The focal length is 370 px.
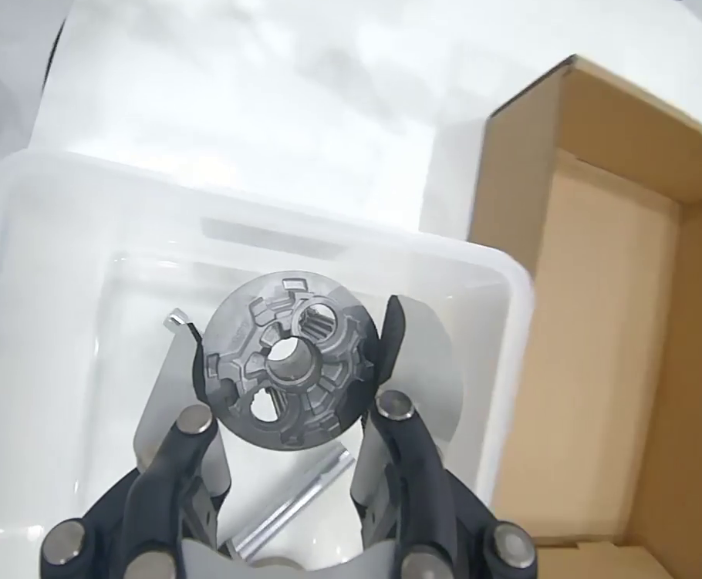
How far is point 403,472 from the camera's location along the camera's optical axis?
0.243 ft

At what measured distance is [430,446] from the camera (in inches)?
3.20

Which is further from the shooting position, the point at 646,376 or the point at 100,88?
the point at 646,376

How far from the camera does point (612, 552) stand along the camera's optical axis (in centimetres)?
29.3

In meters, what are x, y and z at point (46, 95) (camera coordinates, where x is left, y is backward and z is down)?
(0.162, -0.180, -0.104)

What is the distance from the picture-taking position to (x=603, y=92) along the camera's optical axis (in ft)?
0.710

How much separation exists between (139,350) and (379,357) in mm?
147

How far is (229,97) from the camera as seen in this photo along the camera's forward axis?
21.4 cm

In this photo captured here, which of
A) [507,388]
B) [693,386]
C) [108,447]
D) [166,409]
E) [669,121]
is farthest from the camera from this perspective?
[693,386]

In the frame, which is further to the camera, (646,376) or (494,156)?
(646,376)

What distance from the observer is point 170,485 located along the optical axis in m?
0.067

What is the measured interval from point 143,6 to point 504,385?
0.271m

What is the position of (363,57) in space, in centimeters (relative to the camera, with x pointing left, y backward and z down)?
(-0.8, -24.2, -14.7)

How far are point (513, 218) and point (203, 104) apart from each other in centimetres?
18.6

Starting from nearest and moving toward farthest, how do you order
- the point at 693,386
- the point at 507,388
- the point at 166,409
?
the point at 166,409, the point at 507,388, the point at 693,386

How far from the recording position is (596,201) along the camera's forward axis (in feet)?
1.010

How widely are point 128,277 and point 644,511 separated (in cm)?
41.4

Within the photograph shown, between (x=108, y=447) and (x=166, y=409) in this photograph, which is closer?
(x=166, y=409)

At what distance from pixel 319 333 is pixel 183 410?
1.87 inches

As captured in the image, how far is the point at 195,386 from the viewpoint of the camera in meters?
0.097

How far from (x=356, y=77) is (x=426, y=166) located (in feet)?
0.238

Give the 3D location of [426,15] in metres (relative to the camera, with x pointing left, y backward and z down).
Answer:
(-0.051, -0.259, -0.184)

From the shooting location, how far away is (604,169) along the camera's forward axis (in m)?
0.297
